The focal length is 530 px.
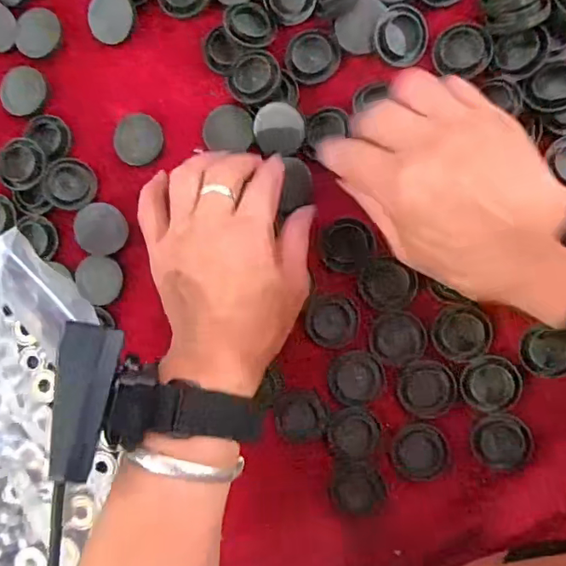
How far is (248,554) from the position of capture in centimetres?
32.8

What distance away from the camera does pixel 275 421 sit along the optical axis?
1.075 feet

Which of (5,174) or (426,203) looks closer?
(426,203)

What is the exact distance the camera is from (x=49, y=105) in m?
0.350

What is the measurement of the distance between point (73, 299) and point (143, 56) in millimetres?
167

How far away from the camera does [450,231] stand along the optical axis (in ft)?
0.729

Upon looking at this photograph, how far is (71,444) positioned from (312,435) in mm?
149

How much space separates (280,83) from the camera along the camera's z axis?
0.325 meters

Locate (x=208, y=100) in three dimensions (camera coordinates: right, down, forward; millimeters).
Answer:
(-47, -115, 337)

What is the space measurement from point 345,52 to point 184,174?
0.129 metres

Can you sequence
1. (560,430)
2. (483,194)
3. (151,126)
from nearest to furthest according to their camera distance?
(483,194)
(560,430)
(151,126)

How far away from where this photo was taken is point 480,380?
30.9 cm

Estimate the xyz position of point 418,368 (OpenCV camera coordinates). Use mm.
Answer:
(80, 51, 315)

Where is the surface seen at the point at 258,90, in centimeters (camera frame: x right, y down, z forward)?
(-1.5, -11.7, 32.5)

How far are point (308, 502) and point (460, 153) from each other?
0.222 metres

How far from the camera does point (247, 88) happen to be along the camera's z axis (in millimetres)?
326

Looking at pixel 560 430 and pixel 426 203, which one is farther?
pixel 560 430

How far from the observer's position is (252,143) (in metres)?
0.333

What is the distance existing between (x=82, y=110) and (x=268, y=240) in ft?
0.564

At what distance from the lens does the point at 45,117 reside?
34.9cm

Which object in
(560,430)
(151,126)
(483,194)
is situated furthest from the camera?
(151,126)

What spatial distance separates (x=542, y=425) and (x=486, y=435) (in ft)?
0.102

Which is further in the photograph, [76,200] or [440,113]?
[76,200]
